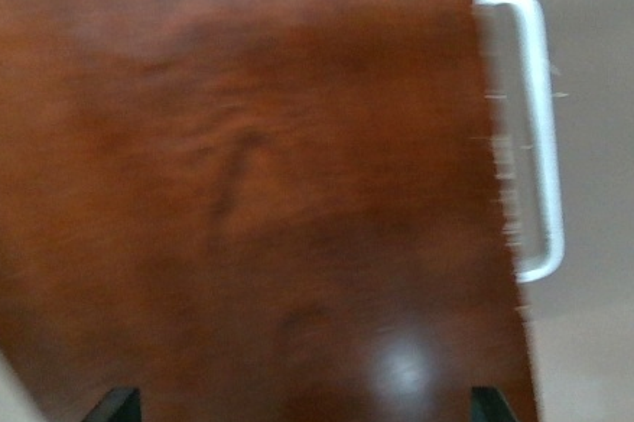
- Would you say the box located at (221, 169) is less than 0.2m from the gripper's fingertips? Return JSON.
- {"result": true}
